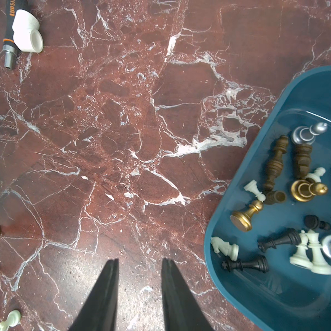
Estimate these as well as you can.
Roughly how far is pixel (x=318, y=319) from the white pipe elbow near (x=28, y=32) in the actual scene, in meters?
~0.537 m

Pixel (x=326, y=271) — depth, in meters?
Its depth is about 0.227 m.

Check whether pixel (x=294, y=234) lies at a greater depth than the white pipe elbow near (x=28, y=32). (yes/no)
No

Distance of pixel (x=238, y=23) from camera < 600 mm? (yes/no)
Yes

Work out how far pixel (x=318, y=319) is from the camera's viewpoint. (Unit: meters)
0.226 m, roughly.

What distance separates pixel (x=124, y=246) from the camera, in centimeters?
I'd estimate 25.2 cm.

